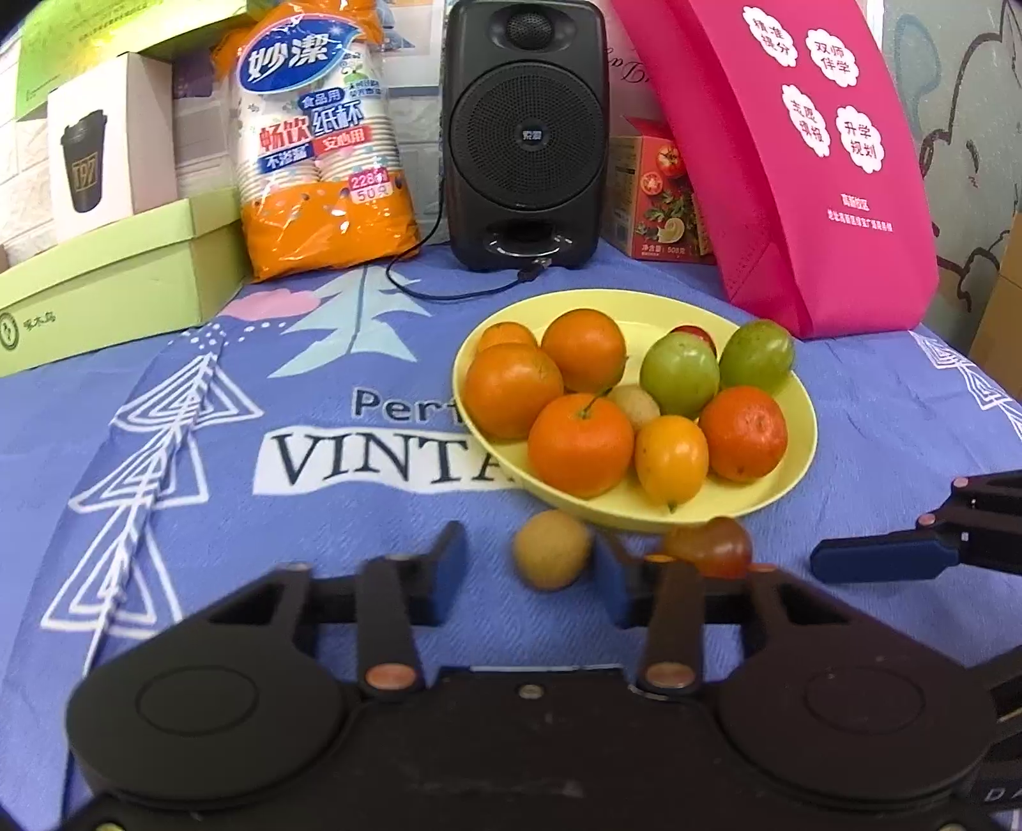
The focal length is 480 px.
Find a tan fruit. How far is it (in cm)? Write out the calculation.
Position in the image: (551, 543)
Opposite edges: (532, 587), (568, 515)
Size in the image = √((568 − 532)² + (587 − 515)²) = 80 px
True size ≈ 2.6 cm
Distance from the camera = focal length × true size / size in the image = 480 × 2.6 / 80 = 15.6 cm
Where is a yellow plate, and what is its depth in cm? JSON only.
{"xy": [644, 318], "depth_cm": 29.9}
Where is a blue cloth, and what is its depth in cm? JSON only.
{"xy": [197, 459], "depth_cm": 18.1}
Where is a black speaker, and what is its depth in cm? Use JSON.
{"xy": [527, 96], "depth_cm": 28.9}
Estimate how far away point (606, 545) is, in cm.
13.0
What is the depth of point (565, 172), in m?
0.327
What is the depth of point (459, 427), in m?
0.214
